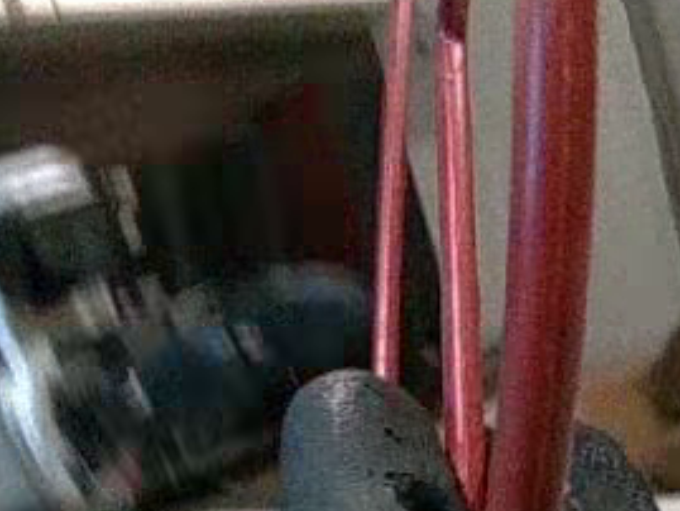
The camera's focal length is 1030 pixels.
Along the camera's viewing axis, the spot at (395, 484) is 7.0 cm out.
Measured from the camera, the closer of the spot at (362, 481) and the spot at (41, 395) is the spot at (362, 481).
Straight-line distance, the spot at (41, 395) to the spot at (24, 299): 3.6 cm.
